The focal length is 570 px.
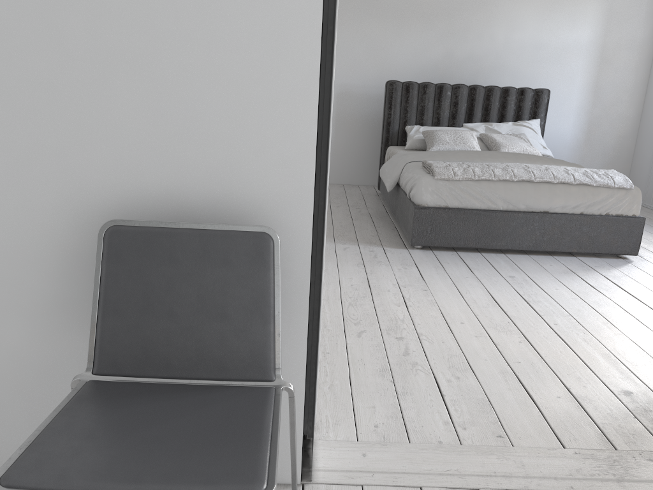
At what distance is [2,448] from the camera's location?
160 cm

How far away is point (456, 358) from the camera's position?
2.45 metres

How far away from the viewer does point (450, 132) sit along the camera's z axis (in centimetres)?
524

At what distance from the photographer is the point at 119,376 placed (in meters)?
1.32

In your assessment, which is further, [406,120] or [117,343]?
[406,120]

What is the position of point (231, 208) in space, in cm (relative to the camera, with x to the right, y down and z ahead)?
(-24, -9, 142)

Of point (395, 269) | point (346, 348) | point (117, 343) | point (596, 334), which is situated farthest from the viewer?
point (395, 269)

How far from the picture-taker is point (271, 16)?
4.24 ft

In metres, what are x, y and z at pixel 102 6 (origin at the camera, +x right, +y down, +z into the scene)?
(-0.51, -0.54, 1.28)

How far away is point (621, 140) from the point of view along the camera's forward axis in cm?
637

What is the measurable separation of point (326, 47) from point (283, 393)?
37.5 inches

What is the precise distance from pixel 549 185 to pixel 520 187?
0.21 meters

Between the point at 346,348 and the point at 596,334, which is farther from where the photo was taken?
the point at 596,334

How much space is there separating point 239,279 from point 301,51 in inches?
21.6

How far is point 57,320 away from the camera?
58.7 inches

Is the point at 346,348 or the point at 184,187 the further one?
the point at 346,348

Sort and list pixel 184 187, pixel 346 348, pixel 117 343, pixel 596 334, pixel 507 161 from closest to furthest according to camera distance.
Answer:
pixel 117 343, pixel 184 187, pixel 346 348, pixel 596 334, pixel 507 161

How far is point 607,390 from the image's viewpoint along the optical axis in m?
2.26

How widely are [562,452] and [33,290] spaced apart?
168 centimetres

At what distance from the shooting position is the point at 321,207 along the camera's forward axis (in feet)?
5.39

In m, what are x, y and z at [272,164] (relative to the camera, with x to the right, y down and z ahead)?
(-0.13, -0.19, 1.39)

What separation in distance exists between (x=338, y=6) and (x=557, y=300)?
408cm

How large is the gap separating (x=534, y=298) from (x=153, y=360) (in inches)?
97.3
